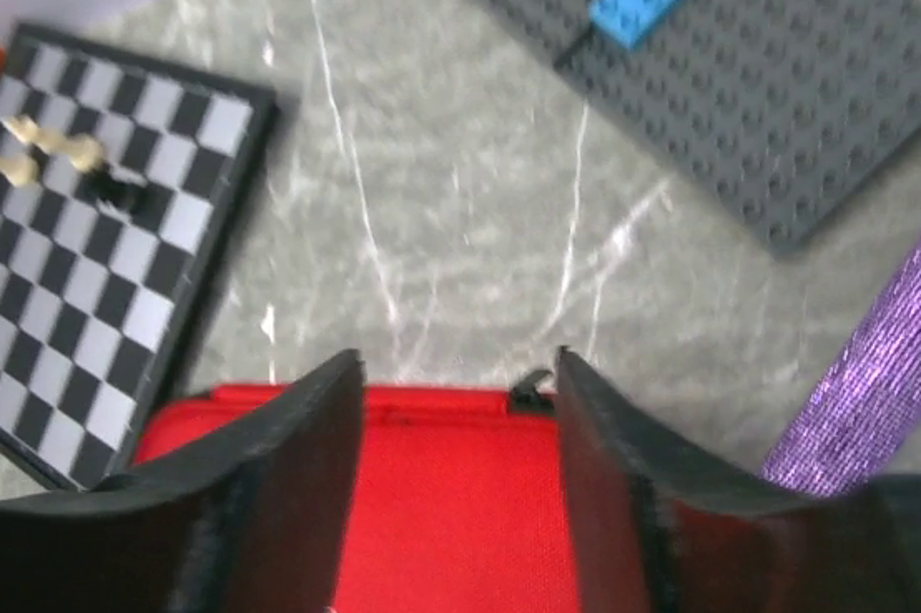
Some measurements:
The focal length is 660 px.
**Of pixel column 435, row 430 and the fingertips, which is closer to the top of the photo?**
the fingertips

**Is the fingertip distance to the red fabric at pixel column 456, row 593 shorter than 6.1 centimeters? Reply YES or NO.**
NO

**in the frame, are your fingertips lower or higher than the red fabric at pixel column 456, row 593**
higher

